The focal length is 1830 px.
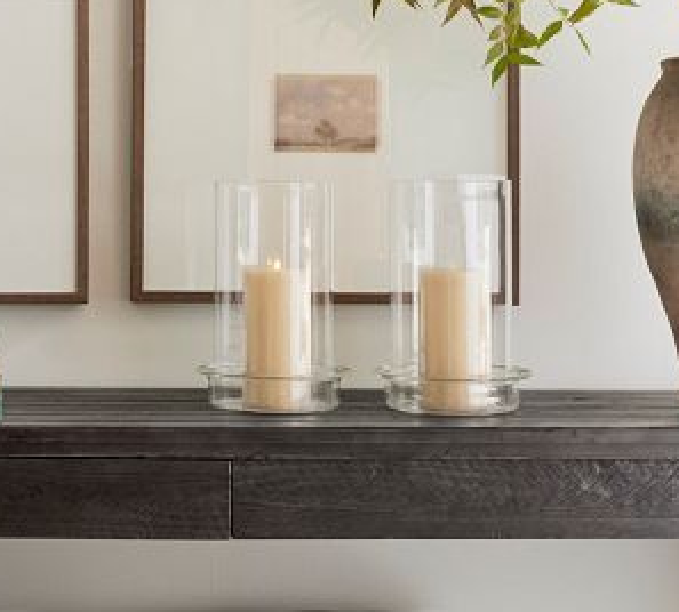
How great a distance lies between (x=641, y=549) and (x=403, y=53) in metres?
0.79

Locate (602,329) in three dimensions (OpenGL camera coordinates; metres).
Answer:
(0.38, -0.04, -2.65)

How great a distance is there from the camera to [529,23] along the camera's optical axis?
2.63 meters

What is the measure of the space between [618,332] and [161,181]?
0.69m

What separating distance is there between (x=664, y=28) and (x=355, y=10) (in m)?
0.44

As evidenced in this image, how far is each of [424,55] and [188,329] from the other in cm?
51

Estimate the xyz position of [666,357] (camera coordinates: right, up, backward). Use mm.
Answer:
(467, -75, -2653)

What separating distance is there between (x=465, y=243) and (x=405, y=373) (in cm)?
19

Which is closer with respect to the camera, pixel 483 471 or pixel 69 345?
pixel 483 471

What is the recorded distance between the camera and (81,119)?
102 inches

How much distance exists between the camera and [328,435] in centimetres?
211

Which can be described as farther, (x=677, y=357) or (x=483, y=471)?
(x=677, y=357)

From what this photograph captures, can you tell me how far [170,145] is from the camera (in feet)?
8.48

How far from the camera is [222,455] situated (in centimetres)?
211

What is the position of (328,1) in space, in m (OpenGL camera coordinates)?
(-0.02, 0.43, -2.60)

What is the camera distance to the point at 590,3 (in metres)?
2.39

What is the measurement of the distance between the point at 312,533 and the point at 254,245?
16.8 inches

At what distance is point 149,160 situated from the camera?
2.58 m

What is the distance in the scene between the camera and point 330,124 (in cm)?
260

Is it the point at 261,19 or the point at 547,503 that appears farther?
the point at 261,19

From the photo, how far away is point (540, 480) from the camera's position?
7.00 feet
